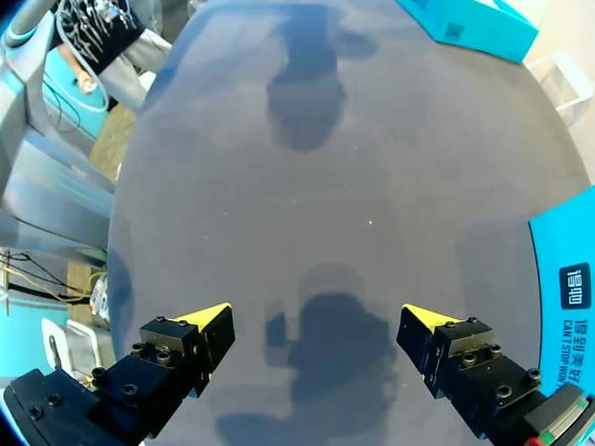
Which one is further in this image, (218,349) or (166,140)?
(166,140)

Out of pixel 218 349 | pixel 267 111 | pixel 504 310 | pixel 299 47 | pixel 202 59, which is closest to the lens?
pixel 218 349

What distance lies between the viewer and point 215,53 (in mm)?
386

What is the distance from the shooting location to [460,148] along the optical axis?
252 mm

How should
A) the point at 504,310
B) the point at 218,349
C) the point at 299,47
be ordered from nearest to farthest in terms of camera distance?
the point at 218,349, the point at 504,310, the point at 299,47

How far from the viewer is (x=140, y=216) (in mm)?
296

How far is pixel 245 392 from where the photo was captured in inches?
8.41

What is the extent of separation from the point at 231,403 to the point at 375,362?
176 mm

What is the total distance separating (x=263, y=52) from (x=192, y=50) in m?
0.22

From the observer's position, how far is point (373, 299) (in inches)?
8.78

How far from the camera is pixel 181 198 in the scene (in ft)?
0.95

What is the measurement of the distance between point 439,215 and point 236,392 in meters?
0.32

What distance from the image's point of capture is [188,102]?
347 millimetres

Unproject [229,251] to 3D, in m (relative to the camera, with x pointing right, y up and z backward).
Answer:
(-0.078, -0.033, -0.260)

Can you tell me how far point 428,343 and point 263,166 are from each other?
0.850 feet

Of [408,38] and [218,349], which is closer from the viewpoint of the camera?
[218,349]

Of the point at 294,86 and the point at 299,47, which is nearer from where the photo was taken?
the point at 294,86

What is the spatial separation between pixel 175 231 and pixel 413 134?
339 mm

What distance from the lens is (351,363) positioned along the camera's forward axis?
20.8 cm

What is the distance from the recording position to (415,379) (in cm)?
19.0

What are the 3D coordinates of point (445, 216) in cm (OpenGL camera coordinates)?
(17.0, 0.8, -23.3)

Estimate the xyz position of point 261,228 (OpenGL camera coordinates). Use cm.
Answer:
(-4.0, -0.6, -26.2)

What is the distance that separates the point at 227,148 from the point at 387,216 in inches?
8.84
